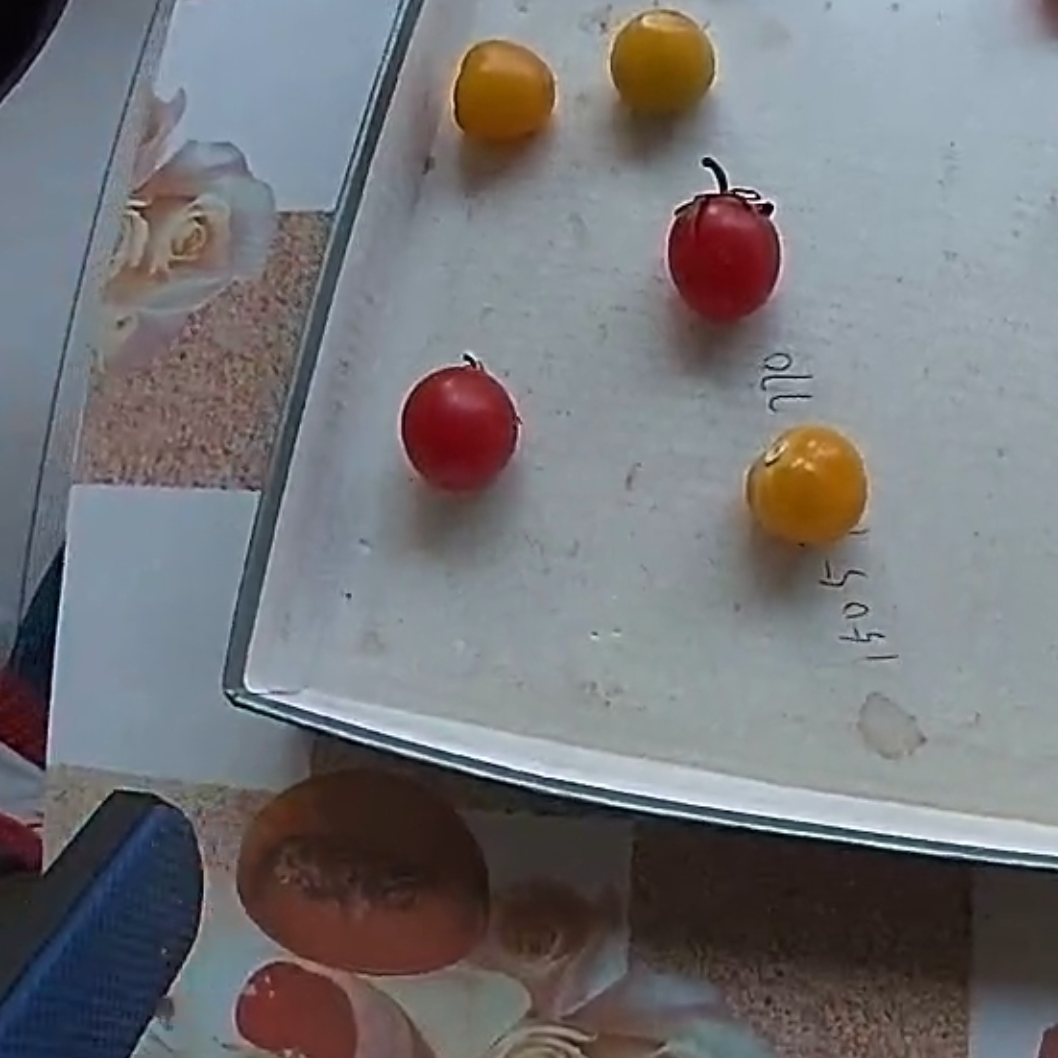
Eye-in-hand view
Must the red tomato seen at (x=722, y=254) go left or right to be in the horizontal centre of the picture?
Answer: left
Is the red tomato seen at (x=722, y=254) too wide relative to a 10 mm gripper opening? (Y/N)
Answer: Y.
